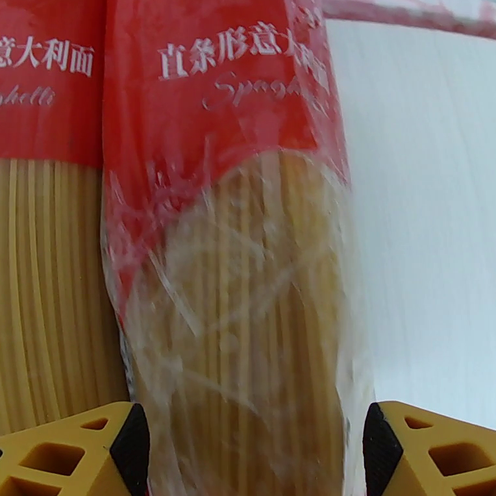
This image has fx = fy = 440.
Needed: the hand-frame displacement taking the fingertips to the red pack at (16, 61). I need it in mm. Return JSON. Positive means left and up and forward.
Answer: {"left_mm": 64, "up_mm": 71, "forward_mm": 63}
